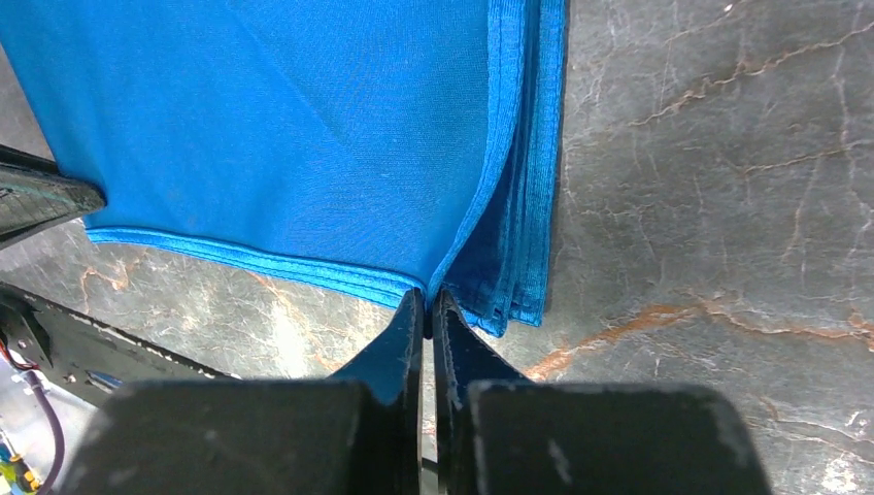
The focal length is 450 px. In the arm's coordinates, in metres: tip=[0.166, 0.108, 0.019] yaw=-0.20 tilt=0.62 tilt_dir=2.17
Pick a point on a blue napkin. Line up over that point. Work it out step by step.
Blue napkin: at (310, 139)
Spot straight below the gripper: (448, 279)
Error right in the picture ≈ -0.053 m
Error up in the picture ≈ 0.046 m
Picture right, in the arm's axes = (cos(yaw), sin(yaw)) = (cos(-0.20), sin(-0.20)) = (0.980, -0.199)
Picture up, in the arm's axes = (-sin(yaw), cos(yaw)) = (0.199, 0.980)
Move = error right × picture right + error up × picture up = -0.053 × (0.980, -0.199) + 0.046 × (0.199, 0.980) = (-0.043, 0.056) m
Goal = tip + move = (0.166, 0.108) + (-0.043, 0.056) = (0.123, 0.164) m
Distance to move = √((-0.043)² + 0.056²) = 0.071 m
Lined up before moving (within 0.02 m)? 0.071 ≥ 0.02, so no
